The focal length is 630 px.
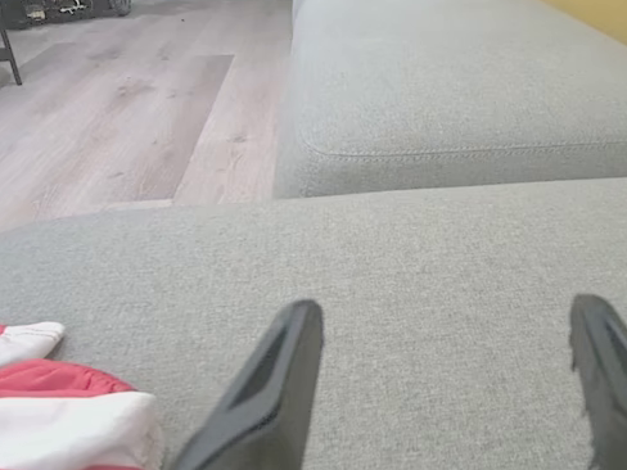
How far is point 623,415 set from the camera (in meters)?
0.072

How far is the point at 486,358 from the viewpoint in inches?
11.33

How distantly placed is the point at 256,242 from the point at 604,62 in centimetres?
62.3

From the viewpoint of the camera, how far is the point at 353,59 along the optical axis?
87.7cm

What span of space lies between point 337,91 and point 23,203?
2.915 feet

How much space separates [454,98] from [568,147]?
145 millimetres

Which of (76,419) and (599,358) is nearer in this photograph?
(599,358)

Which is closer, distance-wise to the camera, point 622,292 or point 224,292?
point 622,292

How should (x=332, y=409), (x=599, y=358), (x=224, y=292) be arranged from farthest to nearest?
1. (x=224, y=292)
2. (x=332, y=409)
3. (x=599, y=358)

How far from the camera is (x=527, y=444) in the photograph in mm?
241

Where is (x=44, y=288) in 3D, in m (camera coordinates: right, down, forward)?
(-0.156, 0.032, 0.408)

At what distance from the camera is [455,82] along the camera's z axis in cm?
74.1

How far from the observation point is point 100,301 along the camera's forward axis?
0.382 metres

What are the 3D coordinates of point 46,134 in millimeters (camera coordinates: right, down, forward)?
(-673, -259, 1797)

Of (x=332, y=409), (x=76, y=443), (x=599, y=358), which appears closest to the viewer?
(x=599, y=358)

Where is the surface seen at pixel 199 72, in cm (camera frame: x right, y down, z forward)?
(-36.5, -54.5, 225.0)

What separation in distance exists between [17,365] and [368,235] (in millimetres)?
213

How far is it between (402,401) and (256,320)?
99mm

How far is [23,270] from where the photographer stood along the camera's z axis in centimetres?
43.7

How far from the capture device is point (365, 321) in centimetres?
32.6

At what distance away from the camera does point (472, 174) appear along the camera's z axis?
64.5cm

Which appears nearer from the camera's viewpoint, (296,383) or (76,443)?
(296,383)

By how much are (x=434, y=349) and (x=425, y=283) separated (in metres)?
0.059
